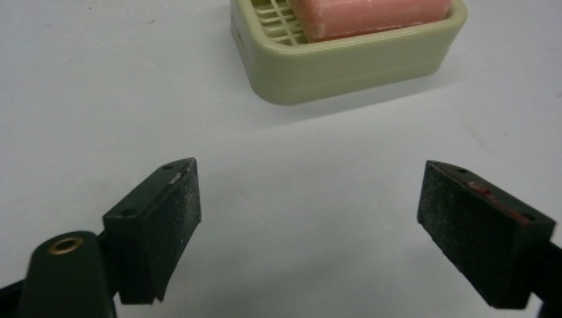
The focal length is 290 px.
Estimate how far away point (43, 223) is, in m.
0.121
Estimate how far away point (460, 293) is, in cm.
11.5
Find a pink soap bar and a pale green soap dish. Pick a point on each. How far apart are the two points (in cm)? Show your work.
Pink soap bar: at (333, 19), depth ≈ 13.7 cm
Pale green soap dish: at (298, 70), depth ≈ 14.0 cm
Offset across the image ≈ 2.9 cm
Depth offset = 14.0 − 13.7 = 0.3 cm
Straight-line distance = √(offset across the image² + depth offset²) = √(2.9² + 0.3²) = 2.9 cm
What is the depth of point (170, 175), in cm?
8.2
